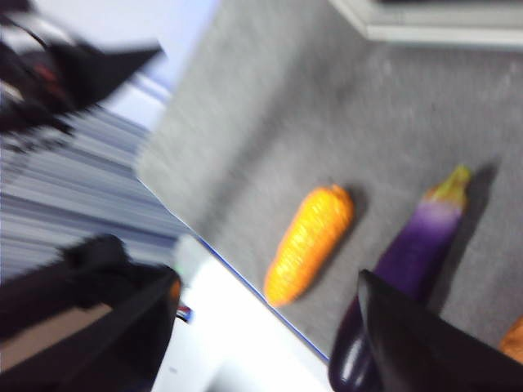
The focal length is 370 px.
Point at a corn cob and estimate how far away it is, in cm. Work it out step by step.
Position in the image: (310, 242)
Edge pixels: (270, 304), (342, 188)
Size in pixels = sqrt((342 - 270)^2 + (304 - 188)^2) = 137 px
Physical size: about 13.7 cm
Depth = focal length * physical size / size in pixels = 370 * 13.7 / 137 = 37.0 cm
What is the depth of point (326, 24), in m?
0.49
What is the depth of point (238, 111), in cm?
57.2
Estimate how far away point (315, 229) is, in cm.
34.8
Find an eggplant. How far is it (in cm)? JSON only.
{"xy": [413, 249], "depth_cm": 27.6}
